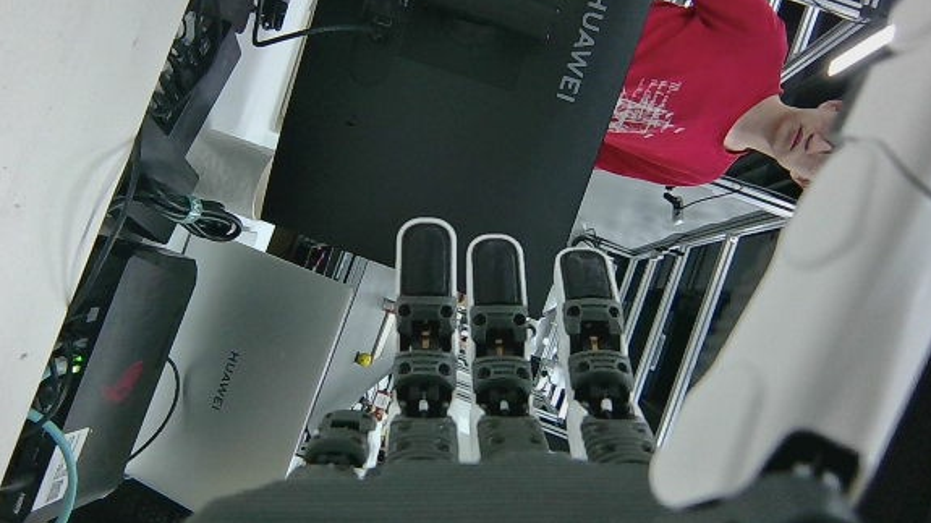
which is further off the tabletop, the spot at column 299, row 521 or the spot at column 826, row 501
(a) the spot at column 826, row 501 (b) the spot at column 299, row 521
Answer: a
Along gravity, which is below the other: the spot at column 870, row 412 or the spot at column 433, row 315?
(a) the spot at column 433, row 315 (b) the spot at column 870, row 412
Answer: a
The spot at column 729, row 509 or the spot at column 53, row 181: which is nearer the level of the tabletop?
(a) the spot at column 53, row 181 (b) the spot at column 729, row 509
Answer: a
